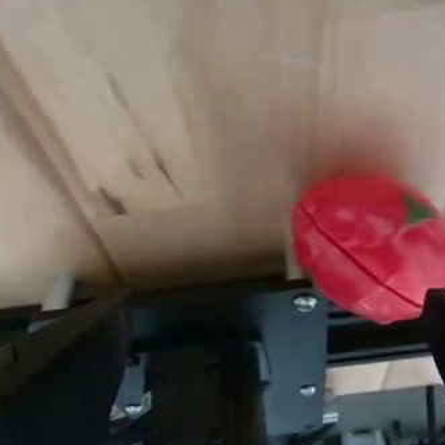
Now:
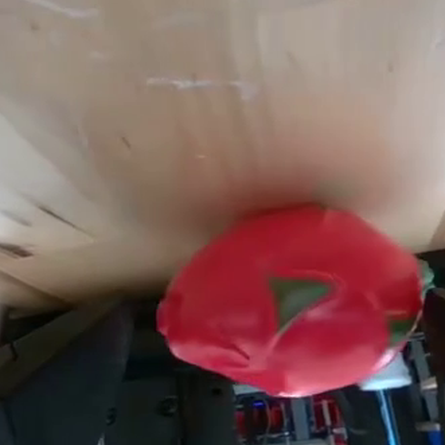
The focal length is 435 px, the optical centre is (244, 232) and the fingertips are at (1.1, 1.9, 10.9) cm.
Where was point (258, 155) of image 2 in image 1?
[320, 125]
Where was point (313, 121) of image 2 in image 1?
[361, 102]
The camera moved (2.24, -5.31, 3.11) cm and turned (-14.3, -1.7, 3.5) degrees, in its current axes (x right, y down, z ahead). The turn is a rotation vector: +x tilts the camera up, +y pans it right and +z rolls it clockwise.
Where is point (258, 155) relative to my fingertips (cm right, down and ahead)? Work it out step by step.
Match in image 1: (320, 125)
Lens distortion: small
Corrected for the turn = (320, 125) rotated by (14.3, 1.7, -3.5) degrees = (331, -7)
Disparity in y = -7 - 155 = -162 px
Pixels from centre = -7 - 232 = -239 px
Depth = (focal length * move down - pixels from centre * move ahead) / disparity = (435 * (-5.31) - (-239) * 3.11) / (-162) = (-2309.85 - (-743.29)) / (-162) = -1566.56 / (-162) = 9.7 cm
Right of the camera = (x - centre x) * depth / focal length = (258 - 244) * 9.7 / 435 = 0.3 cm
Down from the camera = (y - centre y) * depth / focal length = (155 - 232) * 9.7 / 435 = -1.7 cm
From the fingertips = (right, down, depth) - fingertips = (0.3, -1.7, 9.7) - (1.1, 1.9, 10.9) = (-0.8, -3.6, -1.2) cm
Is that point where the fingertips would close? no
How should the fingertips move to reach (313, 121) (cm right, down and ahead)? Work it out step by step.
Match in image 1: (361, 102)
Lens distortion: small
Corrected for the turn = (361, 102) rotated by (14.3, 1.7, -3.5) degrees = (377, -39)
Disparity in y = -39 - 121 = -160 px
Pixels from centre = -39 - 232 = -271 px
Depth = (focal length * move down - pixels from centre * move ahead) / disparity = (435 * (-5.31) - (-271) * 3.11) / (-160) = (-2309.85 - (-842.81)) / (-160) = -1467.04 / (-160) = 9.2 cm
Right of the camera = (x - centre x) * depth / focal length = (313 - 244) * 9.2 / 435 = 1.5 cm
Down from the camera = (y - centre y) * depth / focal length = (121 - 232) * 9.2 / 435 = -2.3 cm
From the fingertips = (right, down, depth) - fingertips = (1.5, -2.3, 9.2) - (1.1, 1.9, 10.9) = (0.4, -4.2, -1.7) cm
Is that point where the fingertips would close? no
